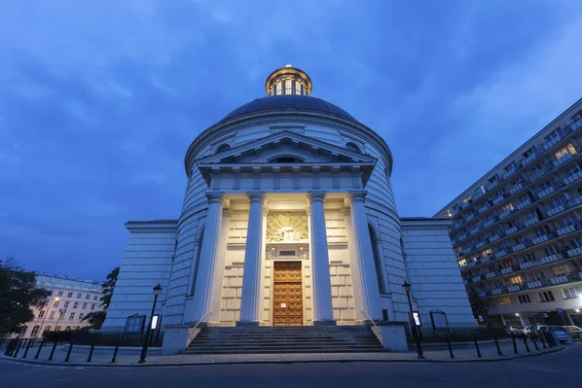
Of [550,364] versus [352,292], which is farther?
[352,292]

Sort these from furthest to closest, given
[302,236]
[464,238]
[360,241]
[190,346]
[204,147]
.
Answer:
[464,238] → [204,147] → [302,236] → [360,241] → [190,346]

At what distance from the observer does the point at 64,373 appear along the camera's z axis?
8757mm

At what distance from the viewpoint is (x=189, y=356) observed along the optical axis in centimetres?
1219

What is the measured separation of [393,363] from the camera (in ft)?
33.0

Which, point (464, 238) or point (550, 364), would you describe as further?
point (464, 238)

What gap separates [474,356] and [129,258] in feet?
83.1

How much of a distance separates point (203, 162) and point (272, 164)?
14.6 ft

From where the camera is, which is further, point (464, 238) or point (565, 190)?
point (464, 238)

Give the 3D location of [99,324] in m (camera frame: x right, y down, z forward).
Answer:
(-26.40, 17.97, 40.03)

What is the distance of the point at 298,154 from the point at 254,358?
534 inches

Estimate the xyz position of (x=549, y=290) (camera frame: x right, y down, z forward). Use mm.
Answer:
(32465, 12088, 36502)

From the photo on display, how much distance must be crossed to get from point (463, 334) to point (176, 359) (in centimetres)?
1823

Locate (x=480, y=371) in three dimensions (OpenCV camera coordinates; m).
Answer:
(5.27, 4.96, 8.09)

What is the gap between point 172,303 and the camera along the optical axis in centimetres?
2060

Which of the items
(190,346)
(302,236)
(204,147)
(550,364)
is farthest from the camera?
(204,147)

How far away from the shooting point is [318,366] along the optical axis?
935 cm

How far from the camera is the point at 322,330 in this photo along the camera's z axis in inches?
550

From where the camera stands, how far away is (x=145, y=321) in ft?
73.0

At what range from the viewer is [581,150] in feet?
108

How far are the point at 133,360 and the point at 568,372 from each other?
15.1 meters

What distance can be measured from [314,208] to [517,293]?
1573 inches

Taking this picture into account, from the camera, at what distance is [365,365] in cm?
958
